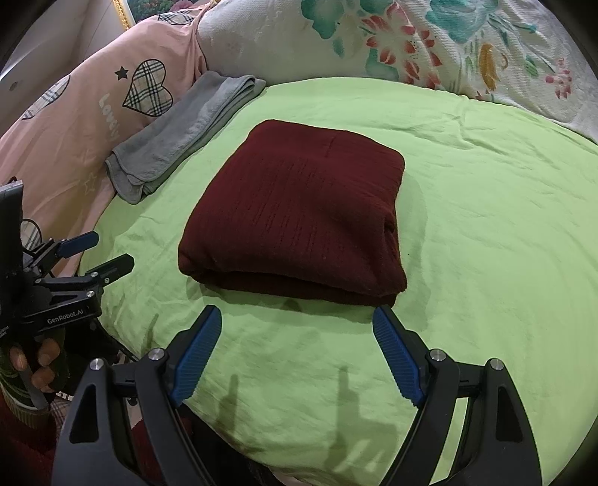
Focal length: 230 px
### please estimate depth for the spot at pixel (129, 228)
The camera is 38.3 centimetres from the spot at pixel (129, 228).

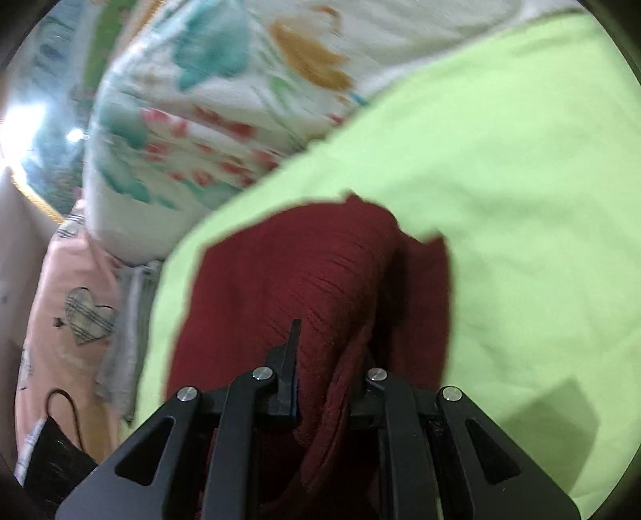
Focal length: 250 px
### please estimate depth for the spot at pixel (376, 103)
The camera is 22.7 centimetres from the spot at pixel (376, 103).

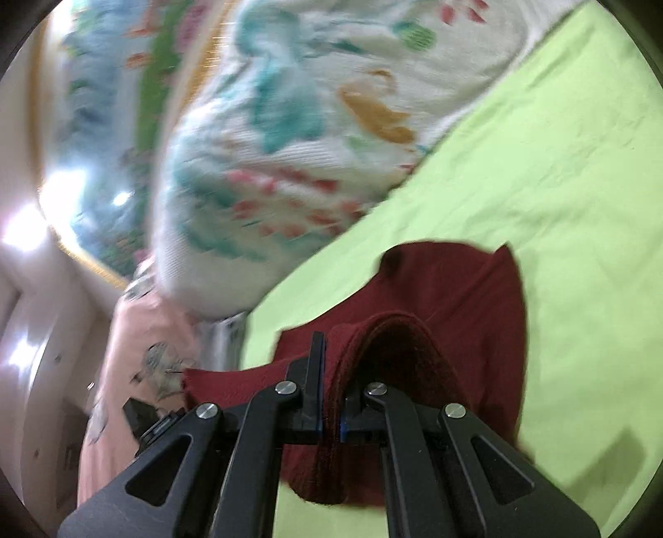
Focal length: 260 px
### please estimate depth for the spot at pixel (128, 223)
The camera is 86.9 centimetres from the spot at pixel (128, 223).

